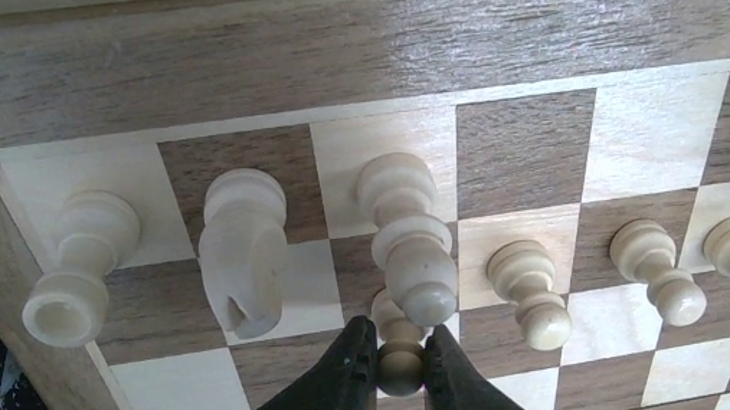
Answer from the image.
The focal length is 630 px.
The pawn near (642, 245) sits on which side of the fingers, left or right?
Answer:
Right
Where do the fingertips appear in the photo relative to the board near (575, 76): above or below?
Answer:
Below
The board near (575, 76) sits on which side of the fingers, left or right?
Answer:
Right
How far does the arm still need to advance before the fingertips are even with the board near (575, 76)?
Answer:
3 cm
